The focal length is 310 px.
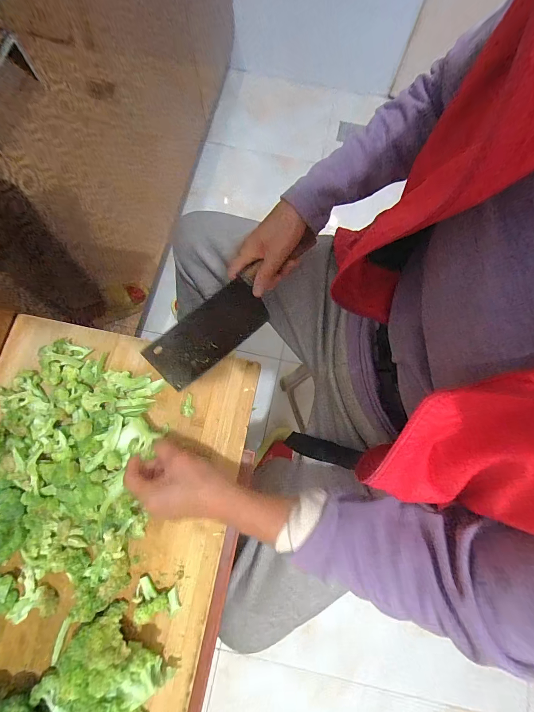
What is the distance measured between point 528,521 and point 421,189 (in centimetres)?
22.3

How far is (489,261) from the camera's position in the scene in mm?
191

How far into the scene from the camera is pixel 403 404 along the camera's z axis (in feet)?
1.018

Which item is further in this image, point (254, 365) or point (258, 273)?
point (254, 365)

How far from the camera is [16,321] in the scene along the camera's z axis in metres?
0.487

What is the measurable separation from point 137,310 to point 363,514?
950mm

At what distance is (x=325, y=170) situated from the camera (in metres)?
0.371

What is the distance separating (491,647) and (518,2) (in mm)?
393

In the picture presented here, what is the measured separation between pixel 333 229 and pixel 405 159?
167mm

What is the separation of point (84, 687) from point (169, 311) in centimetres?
91.9

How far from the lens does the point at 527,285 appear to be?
0.180 meters

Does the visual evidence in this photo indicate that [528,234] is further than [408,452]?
No

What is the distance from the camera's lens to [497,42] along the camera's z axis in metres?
0.186

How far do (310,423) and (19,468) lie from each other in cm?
39.5

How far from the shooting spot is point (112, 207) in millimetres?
712

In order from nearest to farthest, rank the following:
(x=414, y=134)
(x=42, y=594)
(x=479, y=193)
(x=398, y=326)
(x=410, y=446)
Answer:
(x=479, y=193) → (x=410, y=446) → (x=398, y=326) → (x=414, y=134) → (x=42, y=594)

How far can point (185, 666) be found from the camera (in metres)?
0.383

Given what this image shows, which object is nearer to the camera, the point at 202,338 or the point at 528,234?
the point at 528,234

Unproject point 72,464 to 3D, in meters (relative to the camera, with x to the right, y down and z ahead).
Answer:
(-0.254, 0.142, 0.411)

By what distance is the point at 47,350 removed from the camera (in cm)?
44.1

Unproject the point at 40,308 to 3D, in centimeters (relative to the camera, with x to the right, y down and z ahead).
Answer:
(-65.4, -13.6, 90.6)

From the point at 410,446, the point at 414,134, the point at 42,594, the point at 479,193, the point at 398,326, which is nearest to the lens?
the point at 479,193

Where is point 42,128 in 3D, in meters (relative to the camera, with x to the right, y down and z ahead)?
(-0.347, -0.353, 0.487)
